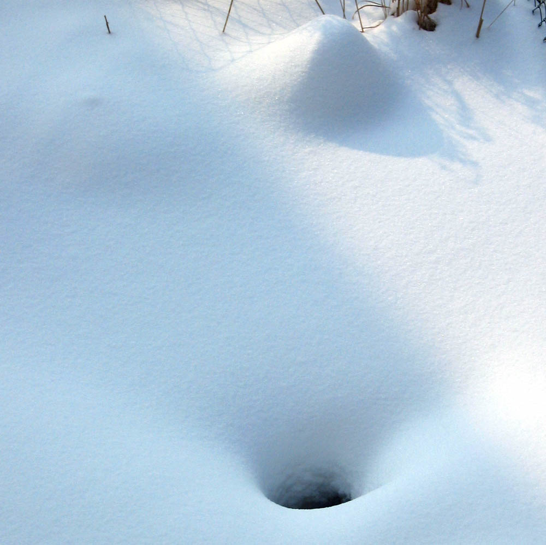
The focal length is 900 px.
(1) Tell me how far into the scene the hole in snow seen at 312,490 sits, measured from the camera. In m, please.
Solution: 1.72 metres
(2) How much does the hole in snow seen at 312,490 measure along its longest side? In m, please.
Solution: 0.15 metres
